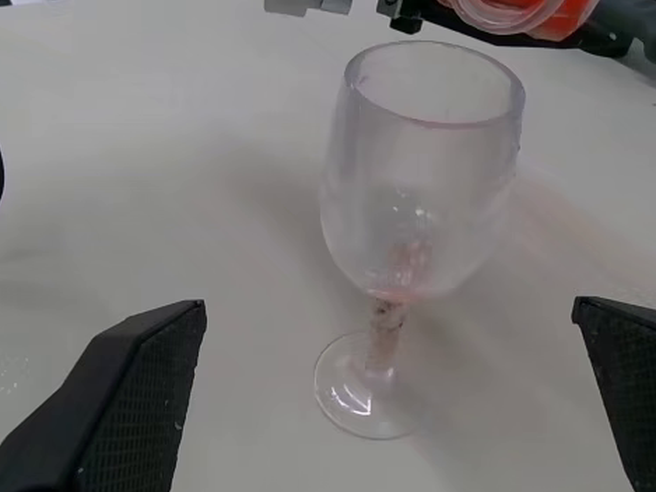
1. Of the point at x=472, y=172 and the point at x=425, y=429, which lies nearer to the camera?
The point at x=472, y=172
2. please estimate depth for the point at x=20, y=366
28.0 centimeters
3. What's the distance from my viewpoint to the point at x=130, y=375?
7.0 centimeters
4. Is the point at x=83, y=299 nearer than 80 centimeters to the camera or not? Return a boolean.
True
